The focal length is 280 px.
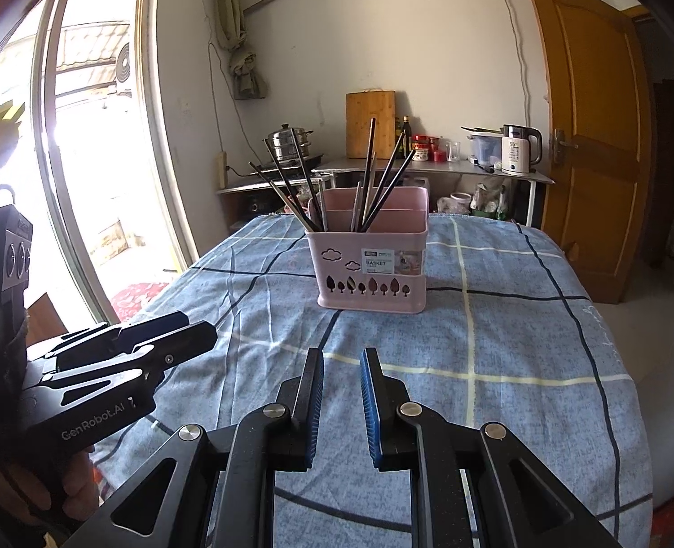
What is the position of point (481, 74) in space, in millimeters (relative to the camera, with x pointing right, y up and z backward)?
(833, 1185, -1137)

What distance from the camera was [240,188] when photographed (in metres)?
1.48

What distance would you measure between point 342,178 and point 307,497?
146.3 cm

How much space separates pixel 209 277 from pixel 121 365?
1.404 feet

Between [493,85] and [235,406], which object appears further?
[493,85]

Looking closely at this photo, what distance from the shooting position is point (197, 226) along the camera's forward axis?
1464mm

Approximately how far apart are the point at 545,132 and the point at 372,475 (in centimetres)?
188.3

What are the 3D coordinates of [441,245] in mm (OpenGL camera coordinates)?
(195, 55, -493)

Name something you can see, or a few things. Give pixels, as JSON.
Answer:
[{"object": "overexposed window", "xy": [85, 166]}]

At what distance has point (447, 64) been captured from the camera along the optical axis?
1184mm

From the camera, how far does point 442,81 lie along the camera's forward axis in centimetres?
125.2

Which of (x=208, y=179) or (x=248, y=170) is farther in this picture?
(x=248, y=170)

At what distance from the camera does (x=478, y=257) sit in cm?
44.5

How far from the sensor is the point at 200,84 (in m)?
1.21

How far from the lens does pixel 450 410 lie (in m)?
0.21

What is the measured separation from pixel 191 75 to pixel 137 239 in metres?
2.76

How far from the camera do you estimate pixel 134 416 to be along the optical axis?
0.08m

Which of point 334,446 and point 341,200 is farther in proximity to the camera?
point 341,200
